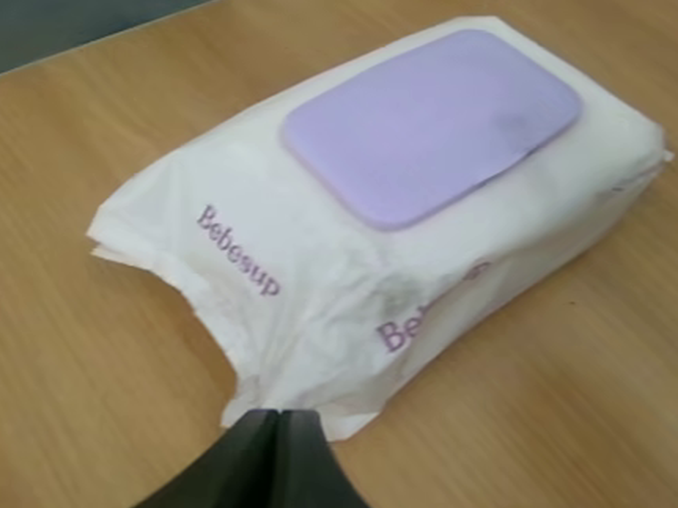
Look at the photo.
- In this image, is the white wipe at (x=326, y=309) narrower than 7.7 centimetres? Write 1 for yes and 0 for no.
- 0
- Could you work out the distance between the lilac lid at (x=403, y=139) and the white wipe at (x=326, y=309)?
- 7.4 centimetres.
